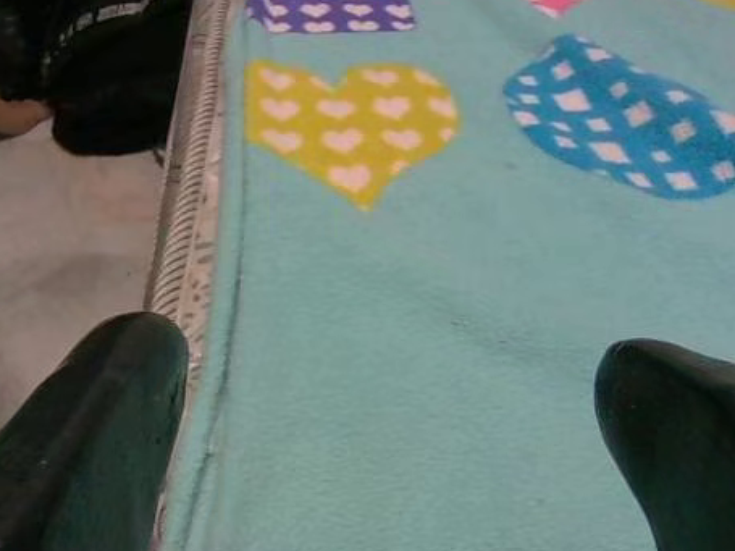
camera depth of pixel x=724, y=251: 29 centimetres
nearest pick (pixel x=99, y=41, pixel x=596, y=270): pixel x=596, y=270
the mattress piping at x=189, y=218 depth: 31 centimetres
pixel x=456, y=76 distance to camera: 37 centimetres
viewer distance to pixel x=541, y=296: 26 centimetres
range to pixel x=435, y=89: 37 centimetres
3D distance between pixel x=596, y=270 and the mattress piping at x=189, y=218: 18 centimetres
